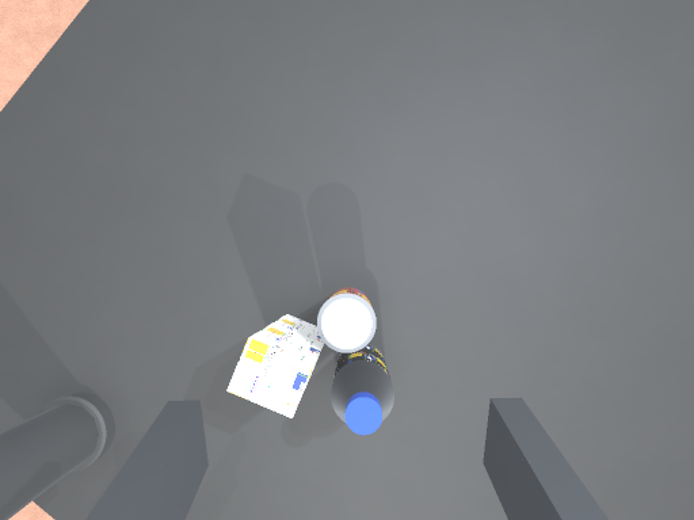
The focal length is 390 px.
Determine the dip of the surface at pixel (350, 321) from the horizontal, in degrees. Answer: 0
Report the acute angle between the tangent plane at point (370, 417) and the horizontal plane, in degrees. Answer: 0
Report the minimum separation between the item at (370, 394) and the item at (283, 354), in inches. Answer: 1
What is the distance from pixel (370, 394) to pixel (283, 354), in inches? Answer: 3
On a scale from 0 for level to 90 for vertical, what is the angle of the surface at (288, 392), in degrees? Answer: 0
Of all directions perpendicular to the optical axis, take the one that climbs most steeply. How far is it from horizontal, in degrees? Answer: 2
